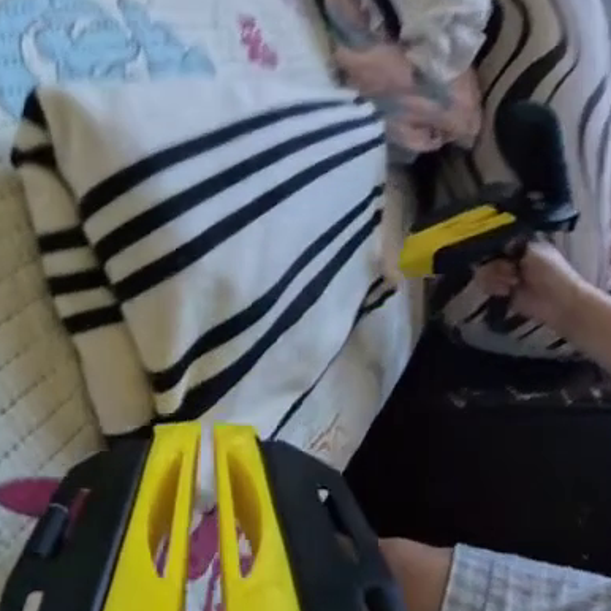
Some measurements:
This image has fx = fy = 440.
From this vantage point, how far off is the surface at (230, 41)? approx. 28.6 cm
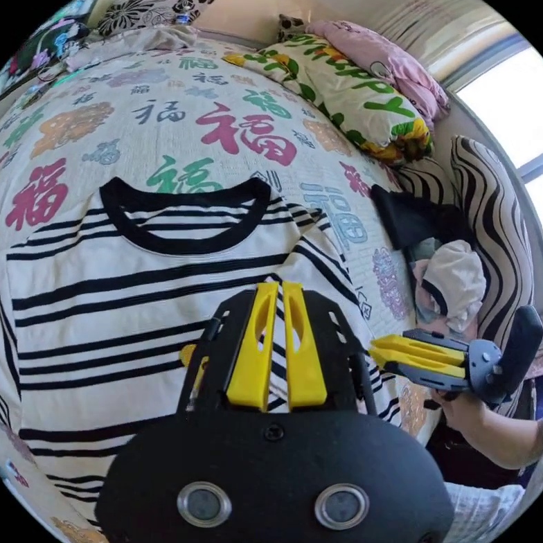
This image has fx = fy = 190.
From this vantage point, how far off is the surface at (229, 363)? approx. 7.0 cm
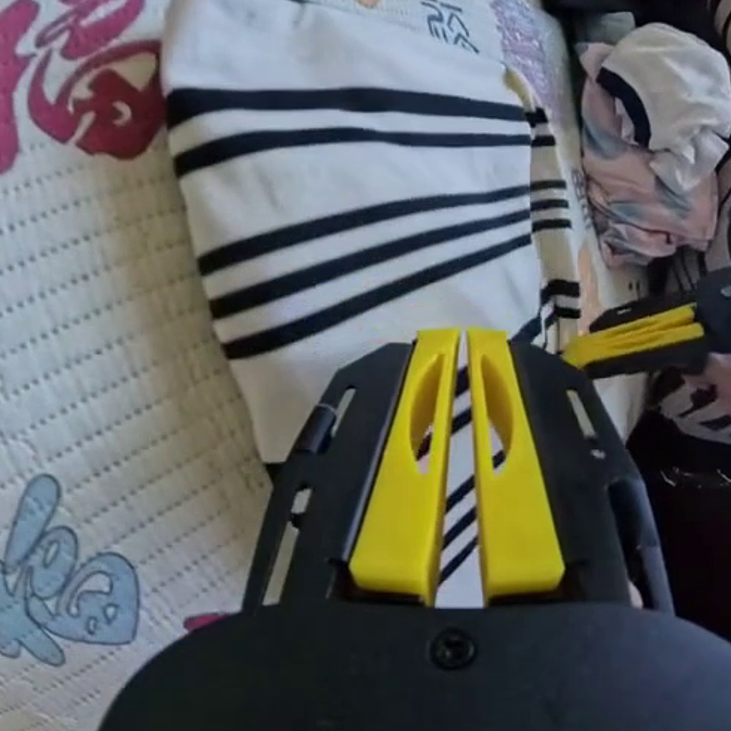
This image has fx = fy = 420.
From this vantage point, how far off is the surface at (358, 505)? approx. 7.6 cm
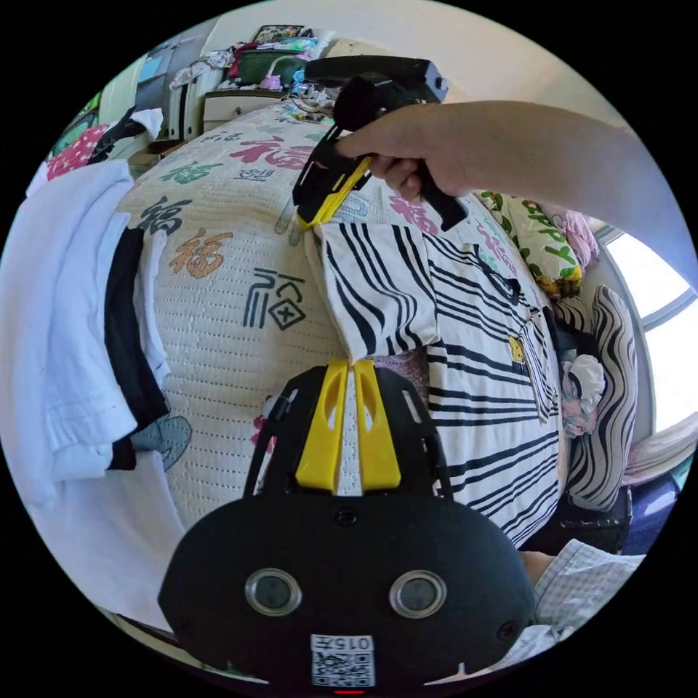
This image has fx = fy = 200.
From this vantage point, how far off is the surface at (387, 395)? approx. 9.3 cm
